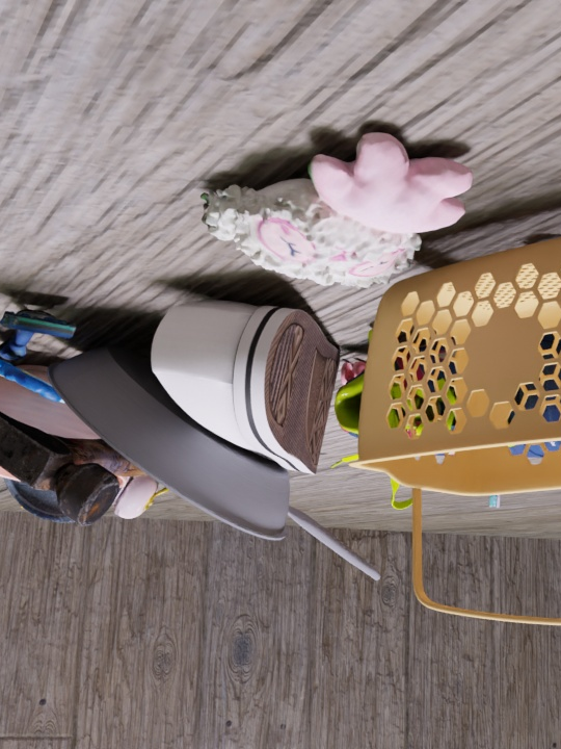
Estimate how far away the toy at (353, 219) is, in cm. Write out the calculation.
Edge pixels: (243, 254), (470, 171)
Physical size ≈ 10.0 cm
Size in the image = √((470 - 243)² + (254 - 171)²) = 242 px
Focal length ≈ 950 px
Depth = focal length × physical size / size in the image = 950 × 10.0 / 242 = 39.3 cm
